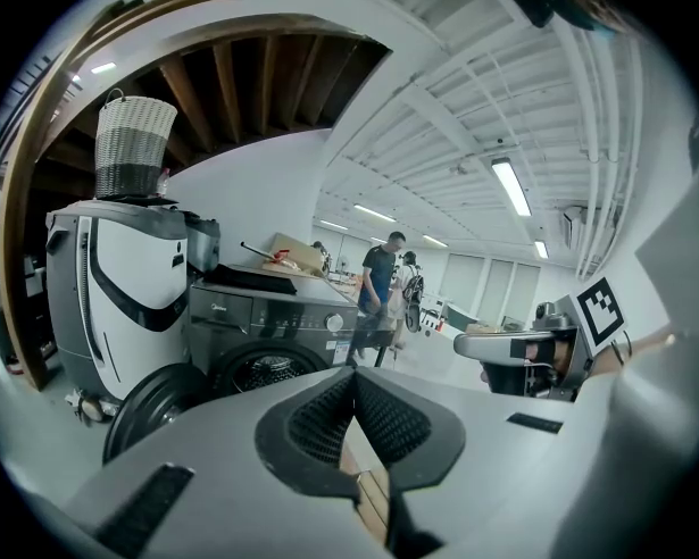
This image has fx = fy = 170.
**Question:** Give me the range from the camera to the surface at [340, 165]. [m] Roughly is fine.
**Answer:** 2.70 m

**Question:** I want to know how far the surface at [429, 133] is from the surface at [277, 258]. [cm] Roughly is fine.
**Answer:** 209 cm

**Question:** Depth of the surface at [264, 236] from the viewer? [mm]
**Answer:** 1740 mm

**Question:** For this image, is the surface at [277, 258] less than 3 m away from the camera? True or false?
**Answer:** True

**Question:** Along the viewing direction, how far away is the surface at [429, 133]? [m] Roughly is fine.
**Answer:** 1.48 m

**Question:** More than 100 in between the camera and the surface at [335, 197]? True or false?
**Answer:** True

